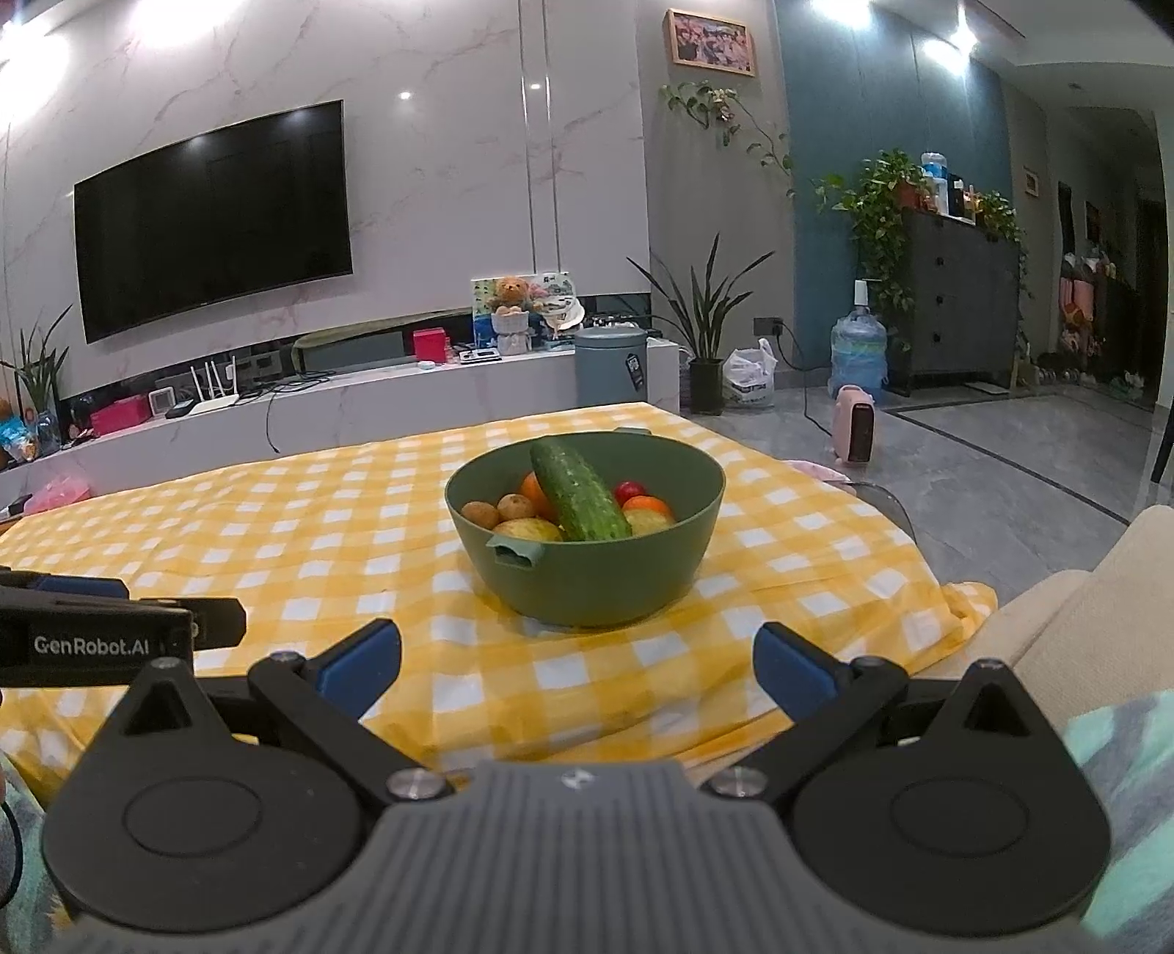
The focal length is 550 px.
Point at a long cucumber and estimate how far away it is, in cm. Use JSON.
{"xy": [580, 492], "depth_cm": 35.4}
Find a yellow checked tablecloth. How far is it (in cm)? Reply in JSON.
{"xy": [294, 529], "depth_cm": 52.2}
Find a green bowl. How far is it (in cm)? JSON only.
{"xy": [646, 558], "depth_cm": 31.4}
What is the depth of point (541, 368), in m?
1.964
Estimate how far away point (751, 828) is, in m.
0.048
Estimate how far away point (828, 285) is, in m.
2.431
